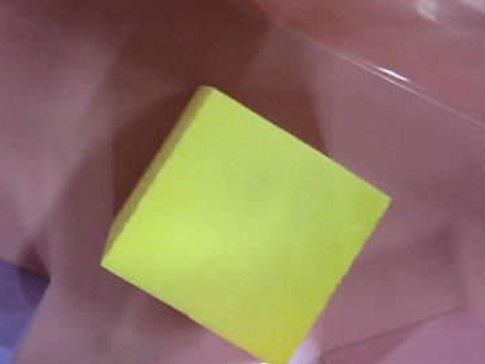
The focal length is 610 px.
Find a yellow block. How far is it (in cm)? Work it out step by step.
Location: (241, 227)
Endpoints: (188, 315), (297, 139)
Apparent span = √((297 − 188)² + (315 − 139)²) = 207 px
Actual span ≈ 6.1 cm
Distance = focal length × actual span ÷ apparent span = 610 × 6.1 ÷ 207 = 18.0 cm
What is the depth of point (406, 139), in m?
0.24
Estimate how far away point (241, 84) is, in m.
0.24
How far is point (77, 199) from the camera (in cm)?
23.6
